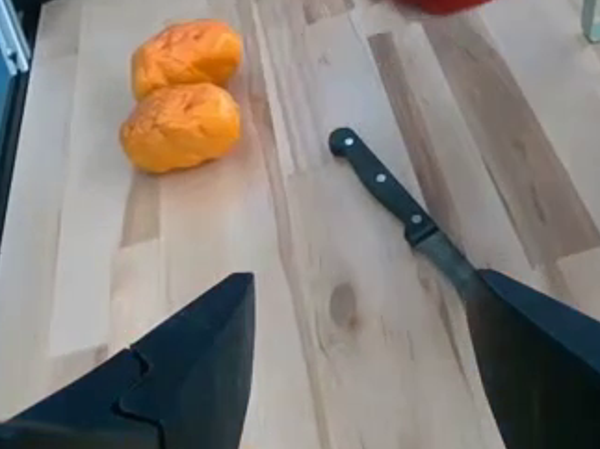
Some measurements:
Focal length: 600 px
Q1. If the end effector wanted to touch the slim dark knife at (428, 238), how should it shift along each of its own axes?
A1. 0.057m to the right / 0.098m down / 0.234m forward.

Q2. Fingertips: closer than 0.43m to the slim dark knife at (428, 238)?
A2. Yes.

